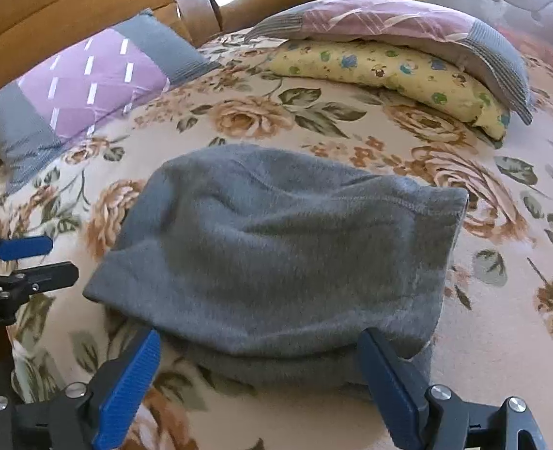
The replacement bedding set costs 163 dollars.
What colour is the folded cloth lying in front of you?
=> The folded cloth is grey.
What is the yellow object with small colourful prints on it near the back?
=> It is a pillow.
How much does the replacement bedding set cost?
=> 163 dollars
depth from camera for the spot at pixel (x=307, y=105)
Answer in a sentence.
=> The z-distance from the camera to the spot at pixel (x=307, y=105) is 491 millimetres.
Let me know the depth of the yellow printed pillow located at (x=397, y=76). Answer in a sentence.
=> The yellow printed pillow located at (x=397, y=76) is at a depth of 428 millimetres.
i need the depth for the bedspread located at (x=503, y=318)
Answer in a sentence.
=> The bedspread located at (x=503, y=318) has a depth from the camera of 201 millimetres.
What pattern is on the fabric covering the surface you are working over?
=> It has a floral pattern with large roses and leaves.
